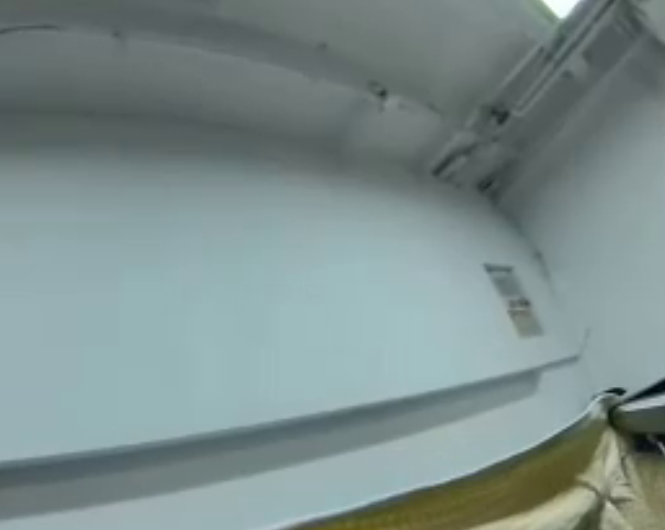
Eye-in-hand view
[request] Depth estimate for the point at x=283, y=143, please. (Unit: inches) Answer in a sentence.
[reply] The point at x=283, y=143 appears at a camera distance of 91.1 inches.
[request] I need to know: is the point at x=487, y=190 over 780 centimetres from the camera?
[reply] no
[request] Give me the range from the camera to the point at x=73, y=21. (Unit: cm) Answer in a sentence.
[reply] The point at x=73, y=21 lies at roughly 134.4 centimetres from the camera.
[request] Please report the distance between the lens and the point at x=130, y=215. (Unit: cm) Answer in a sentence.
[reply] In camera coordinates, the point at x=130, y=215 has a depth of 146.2 centimetres.
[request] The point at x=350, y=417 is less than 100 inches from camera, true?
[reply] yes
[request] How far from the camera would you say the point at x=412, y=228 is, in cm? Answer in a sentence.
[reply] The point at x=412, y=228 appears at a camera distance of 247.7 centimetres.
